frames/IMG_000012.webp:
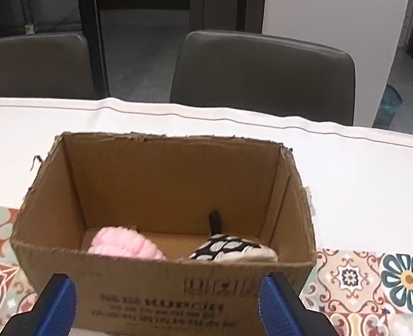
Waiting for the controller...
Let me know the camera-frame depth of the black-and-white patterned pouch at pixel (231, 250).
343 mm

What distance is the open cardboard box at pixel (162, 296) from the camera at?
266 mm

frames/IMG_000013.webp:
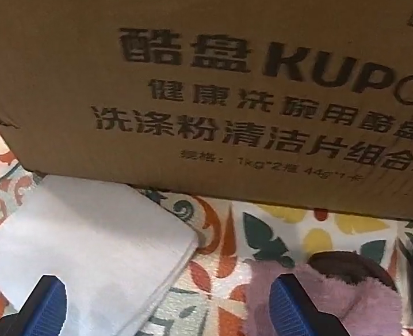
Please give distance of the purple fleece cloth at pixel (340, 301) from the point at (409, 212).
62 mm

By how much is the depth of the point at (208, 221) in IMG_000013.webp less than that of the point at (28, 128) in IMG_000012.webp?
440 mm

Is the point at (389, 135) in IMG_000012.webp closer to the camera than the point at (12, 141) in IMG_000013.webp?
no

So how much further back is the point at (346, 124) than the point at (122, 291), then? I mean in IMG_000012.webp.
434 mm

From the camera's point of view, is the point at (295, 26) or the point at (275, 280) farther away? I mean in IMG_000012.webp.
the point at (295, 26)

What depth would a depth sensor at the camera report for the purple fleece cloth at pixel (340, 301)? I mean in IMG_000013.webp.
132 mm

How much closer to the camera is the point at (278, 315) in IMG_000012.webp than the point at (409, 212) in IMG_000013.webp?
52 mm

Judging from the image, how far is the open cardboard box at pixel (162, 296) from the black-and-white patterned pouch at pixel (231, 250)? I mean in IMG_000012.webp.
100 mm

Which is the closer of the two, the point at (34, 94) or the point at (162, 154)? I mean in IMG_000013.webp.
the point at (34, 94)

